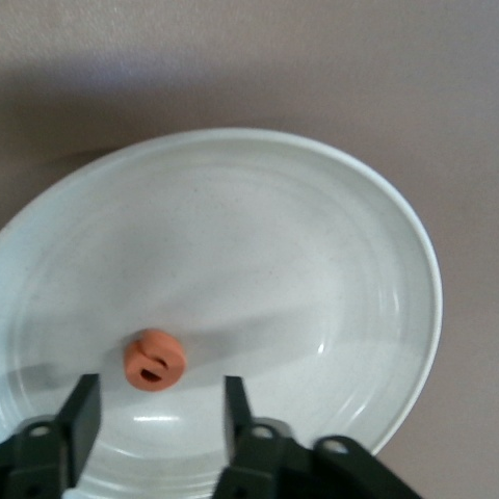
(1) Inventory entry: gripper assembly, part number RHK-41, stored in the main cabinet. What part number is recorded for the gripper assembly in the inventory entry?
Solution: RHK-41
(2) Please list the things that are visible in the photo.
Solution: A white dish, a small orange object, and two black gripper fingers
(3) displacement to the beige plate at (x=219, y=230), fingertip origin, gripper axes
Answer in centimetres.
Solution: right: 2.2, up: 6.8 and forward: 0.2
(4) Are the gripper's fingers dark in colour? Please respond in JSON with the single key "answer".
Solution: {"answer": "yes"}
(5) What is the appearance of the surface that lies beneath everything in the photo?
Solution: A plain, brownish-grey surface
